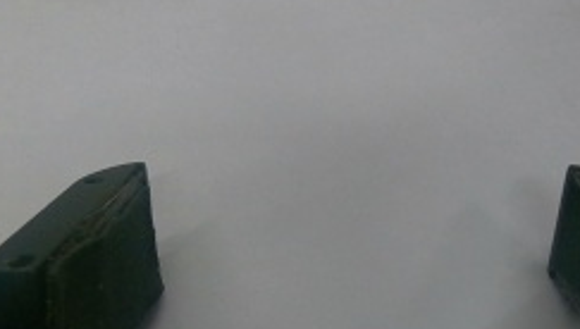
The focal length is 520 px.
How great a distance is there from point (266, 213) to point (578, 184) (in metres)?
0.062

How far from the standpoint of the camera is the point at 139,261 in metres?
0.087

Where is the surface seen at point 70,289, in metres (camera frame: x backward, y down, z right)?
(-0.065, 0.016, -0.027)

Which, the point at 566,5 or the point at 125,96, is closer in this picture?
the point at 125,96

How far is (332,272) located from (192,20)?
3.55 inches

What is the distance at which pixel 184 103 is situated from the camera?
135mm

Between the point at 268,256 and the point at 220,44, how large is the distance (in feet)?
0.225

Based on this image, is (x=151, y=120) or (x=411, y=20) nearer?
(x=151, y=120)

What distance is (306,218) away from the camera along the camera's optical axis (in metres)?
0.113

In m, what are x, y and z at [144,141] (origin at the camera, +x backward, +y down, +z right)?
(-0.128, -0.005, -0.035)

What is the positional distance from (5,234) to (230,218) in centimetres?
4.7

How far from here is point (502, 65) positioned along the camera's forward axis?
0.142 meters

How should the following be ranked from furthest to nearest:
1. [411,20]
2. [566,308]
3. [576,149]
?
[411,20] → [576,149] → [566,308]

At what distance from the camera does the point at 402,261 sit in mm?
106

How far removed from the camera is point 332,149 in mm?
125

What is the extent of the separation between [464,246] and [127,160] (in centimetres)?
7.9

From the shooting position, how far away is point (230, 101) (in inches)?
5.33

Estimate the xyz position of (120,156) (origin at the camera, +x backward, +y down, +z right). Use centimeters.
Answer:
(-12.5, -0.2, -4.0)

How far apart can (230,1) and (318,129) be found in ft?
0.189

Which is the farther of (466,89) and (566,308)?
(466,89)

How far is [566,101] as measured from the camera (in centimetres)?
13.3

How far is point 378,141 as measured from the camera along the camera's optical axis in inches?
4.94

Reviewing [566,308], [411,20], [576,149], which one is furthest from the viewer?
[411,20]
